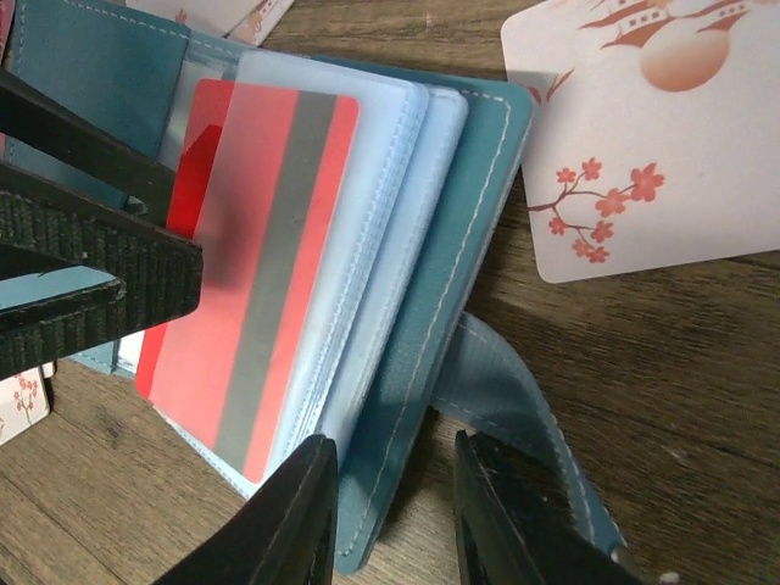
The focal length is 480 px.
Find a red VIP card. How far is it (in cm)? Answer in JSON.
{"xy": [266, 149], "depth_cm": 10.5}
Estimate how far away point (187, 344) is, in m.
0.118
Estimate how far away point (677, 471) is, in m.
0.081
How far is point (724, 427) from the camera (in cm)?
7.7
